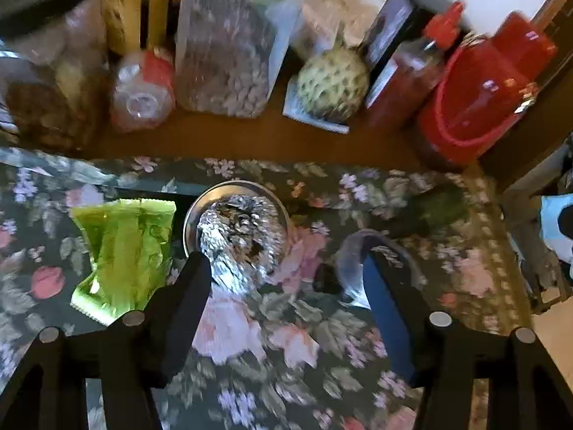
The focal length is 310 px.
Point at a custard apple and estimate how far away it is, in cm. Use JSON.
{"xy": [331, 88], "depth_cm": 27.9}
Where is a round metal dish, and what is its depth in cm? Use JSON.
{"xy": [208, 198], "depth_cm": 19.0}
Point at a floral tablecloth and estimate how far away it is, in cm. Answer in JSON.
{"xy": [267, 363], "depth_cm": 18.5}
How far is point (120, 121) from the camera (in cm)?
23.1
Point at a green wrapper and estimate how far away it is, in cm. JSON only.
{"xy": [126, 253], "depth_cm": 18.1}
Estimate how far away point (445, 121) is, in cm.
29.6
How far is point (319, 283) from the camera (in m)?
0.218
